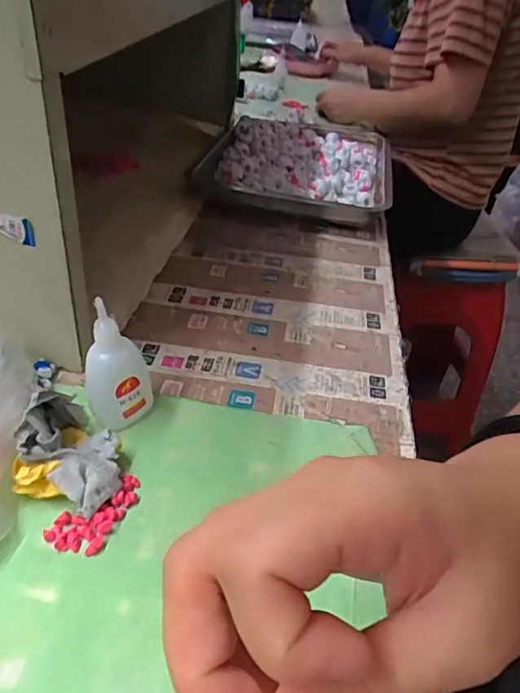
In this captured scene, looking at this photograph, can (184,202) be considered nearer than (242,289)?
No

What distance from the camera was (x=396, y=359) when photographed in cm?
46.1

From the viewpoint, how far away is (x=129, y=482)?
13.33 inches

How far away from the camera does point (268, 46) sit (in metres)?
1.088

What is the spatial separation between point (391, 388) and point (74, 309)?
0.249 meters

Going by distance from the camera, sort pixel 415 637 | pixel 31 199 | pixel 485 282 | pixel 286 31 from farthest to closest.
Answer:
pixel 286 31 → pixel 485 282 → pixel 31 199 → pixel 415 637

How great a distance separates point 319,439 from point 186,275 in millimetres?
243

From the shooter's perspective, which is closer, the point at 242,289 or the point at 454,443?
the point at 242,289

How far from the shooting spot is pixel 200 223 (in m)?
0.625

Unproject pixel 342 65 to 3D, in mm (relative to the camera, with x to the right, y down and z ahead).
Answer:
(144, -487, 938)

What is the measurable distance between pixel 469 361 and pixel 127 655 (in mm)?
946

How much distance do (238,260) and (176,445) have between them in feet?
0.854

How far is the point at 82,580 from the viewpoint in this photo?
292 mm

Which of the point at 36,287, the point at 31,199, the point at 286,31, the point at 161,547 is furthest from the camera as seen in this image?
the point at 286,31

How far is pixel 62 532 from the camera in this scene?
309mm

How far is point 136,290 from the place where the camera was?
50.6 centimetres

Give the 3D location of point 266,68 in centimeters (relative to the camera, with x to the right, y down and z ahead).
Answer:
(1.2, -52.8, 102.9)

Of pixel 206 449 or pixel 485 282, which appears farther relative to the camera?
pixel 485 282

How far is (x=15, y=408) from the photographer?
1.186ft

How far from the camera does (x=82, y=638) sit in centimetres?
26.8

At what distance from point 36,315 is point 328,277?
0.285m

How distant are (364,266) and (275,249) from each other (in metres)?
0.099

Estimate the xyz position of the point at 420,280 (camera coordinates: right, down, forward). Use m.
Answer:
(0.280, -0.115, 0.944)
